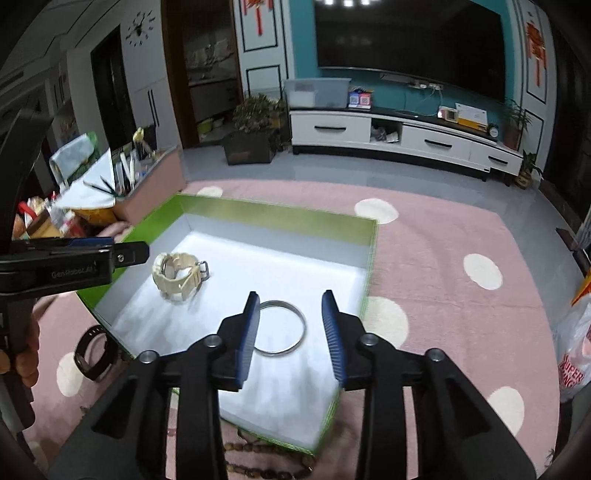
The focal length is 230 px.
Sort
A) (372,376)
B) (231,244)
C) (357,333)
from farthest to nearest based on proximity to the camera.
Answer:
1. (231,244)
2. (357,333)
3. (372,376)

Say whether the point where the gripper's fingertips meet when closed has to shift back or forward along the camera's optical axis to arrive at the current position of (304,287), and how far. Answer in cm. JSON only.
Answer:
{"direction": "forward", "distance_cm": 12.0}

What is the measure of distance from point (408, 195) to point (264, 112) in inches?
65.87

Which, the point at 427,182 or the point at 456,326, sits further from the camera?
the point at 427,182

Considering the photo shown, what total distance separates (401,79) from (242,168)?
1494 mm

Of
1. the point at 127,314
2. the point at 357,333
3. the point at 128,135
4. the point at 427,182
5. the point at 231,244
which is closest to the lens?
the point at 357,333

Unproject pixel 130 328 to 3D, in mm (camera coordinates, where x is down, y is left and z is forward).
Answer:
(107, 197, 209)

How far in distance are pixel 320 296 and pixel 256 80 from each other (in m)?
2.062

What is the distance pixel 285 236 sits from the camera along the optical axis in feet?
0.896

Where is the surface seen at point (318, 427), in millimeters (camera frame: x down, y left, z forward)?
(150, -21, 135)

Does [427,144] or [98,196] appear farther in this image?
[427,144]

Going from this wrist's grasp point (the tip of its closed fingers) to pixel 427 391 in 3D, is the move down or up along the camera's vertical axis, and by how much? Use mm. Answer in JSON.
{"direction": "down", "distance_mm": 16}

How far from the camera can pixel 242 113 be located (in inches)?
65.33

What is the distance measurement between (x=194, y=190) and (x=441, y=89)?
197.2cm

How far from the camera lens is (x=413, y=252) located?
0.905 feet

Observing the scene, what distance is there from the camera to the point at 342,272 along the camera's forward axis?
0.854ft

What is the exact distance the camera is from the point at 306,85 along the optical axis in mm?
1363

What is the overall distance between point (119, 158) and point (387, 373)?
2.080 ft

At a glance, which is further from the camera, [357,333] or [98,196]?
[98,196]

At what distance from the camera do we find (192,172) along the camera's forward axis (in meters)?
1.728

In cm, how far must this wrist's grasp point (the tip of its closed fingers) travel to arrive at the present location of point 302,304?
10.7

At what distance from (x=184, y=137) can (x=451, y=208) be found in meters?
2.734

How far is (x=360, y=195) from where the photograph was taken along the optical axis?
388 millimetres

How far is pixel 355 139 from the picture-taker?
1.525 m

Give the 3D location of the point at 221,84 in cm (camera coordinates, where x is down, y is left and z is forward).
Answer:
(-238.4, 109.4, 276.3)

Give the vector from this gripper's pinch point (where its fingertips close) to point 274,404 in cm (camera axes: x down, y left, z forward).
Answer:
(10.1, 1.6, 2.4)

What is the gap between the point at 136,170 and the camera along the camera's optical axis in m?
0.392
